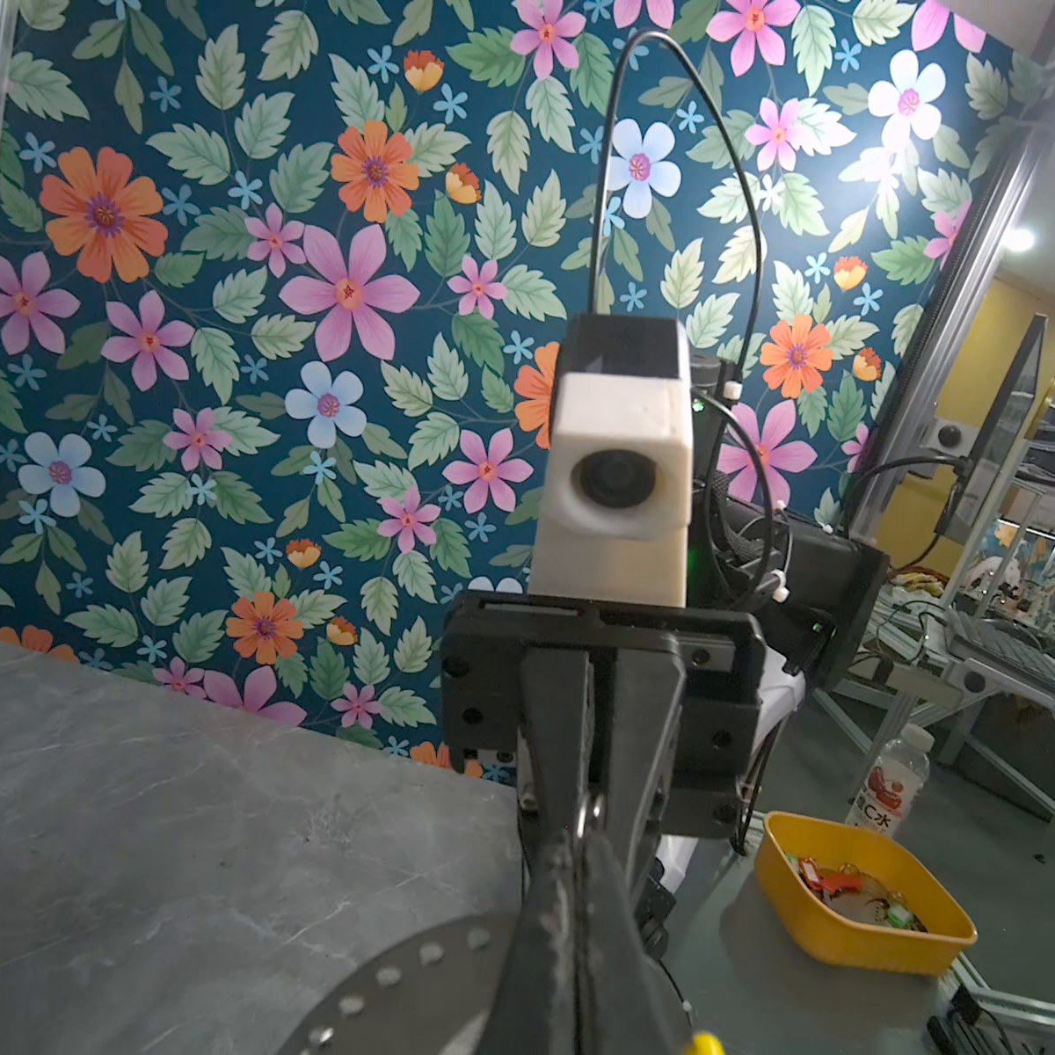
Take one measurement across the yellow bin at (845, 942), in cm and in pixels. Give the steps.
Actual size ≈ 25.8 cm
Opposite edges: (758, 877), (971, 922)
Apparent size = √((971 - 758)² + (922 - 877)²) = 218 px
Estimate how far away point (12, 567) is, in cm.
67.6
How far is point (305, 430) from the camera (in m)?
0.67
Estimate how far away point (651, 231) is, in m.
0.65
